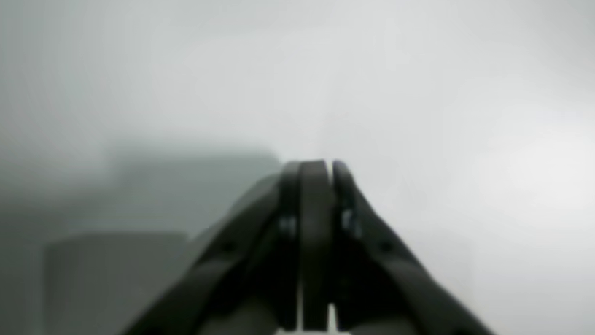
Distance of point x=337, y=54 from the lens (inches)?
around 5.0 inches
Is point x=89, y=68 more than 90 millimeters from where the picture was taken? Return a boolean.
true
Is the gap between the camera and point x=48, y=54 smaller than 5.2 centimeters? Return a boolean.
false
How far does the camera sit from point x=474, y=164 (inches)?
around 5.1 inches
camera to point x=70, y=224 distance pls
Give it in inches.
around 5.4 inches
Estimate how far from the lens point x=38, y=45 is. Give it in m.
around 0.130 meters
